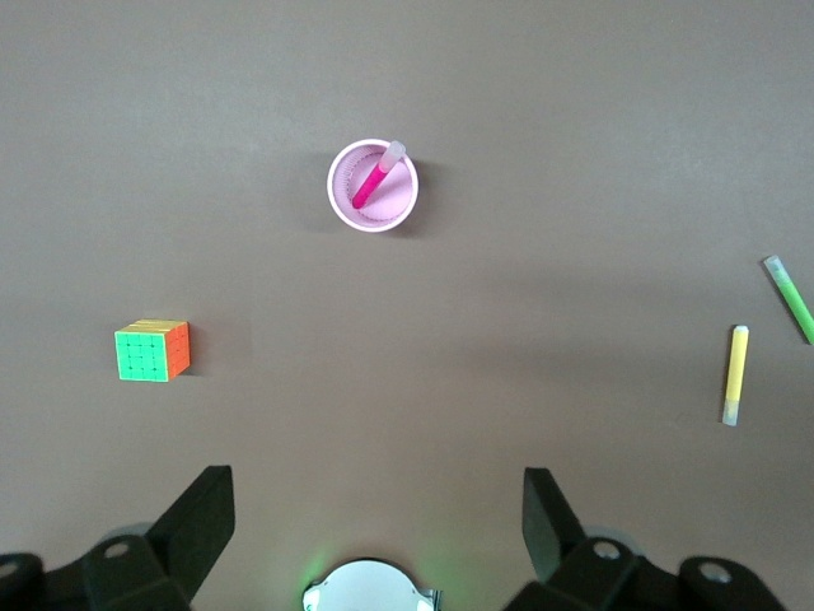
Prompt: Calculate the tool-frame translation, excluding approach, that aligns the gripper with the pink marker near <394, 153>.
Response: left 0.2in; up 7.3in

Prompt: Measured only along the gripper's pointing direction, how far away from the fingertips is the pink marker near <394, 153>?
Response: 12.7in

